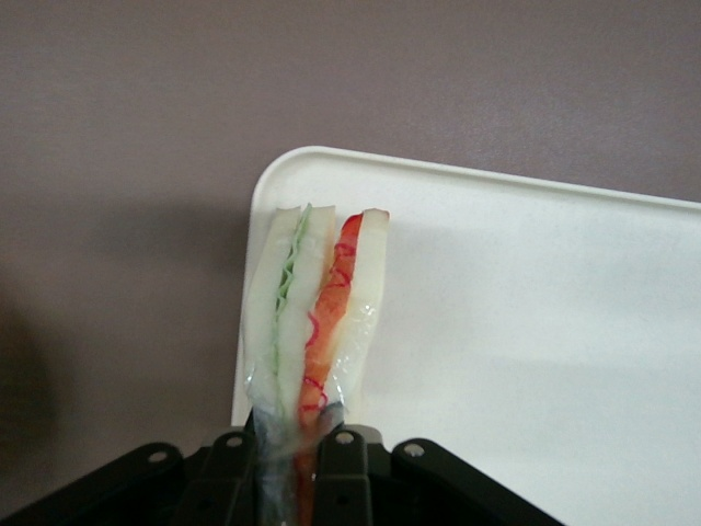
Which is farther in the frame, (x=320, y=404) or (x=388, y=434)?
(x=388, y=434)

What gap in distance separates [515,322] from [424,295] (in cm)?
5.7

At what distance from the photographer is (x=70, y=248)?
0.829ft

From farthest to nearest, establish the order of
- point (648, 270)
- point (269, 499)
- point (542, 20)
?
point (648, 270), point (542, 20), point (269, 499)

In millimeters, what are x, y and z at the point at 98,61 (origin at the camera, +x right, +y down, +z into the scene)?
(-141, -114, 233)

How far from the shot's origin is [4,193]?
24.8 cm

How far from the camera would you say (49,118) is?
0.786ft

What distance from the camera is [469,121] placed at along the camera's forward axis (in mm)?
232

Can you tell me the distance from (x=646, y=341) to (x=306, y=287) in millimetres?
218

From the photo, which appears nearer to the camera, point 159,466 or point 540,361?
point 159,466

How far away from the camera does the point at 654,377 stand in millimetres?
256

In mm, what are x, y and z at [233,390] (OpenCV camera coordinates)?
(-75, 76, 266)

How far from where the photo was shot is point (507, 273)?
0.245m

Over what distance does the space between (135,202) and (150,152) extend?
30mm

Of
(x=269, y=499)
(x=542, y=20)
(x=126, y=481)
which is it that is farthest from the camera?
(x=542, y=20)

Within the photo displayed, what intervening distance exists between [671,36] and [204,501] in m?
0.294

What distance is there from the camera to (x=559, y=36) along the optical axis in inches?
8.79

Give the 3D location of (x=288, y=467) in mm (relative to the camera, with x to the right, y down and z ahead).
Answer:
(-20, 60, 127)

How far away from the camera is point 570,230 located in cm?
24.1

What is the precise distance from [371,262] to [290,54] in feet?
0.450

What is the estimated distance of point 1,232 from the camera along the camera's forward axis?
0.252 m

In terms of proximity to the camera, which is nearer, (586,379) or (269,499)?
(269,499)

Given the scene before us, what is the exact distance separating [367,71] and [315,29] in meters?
0.035
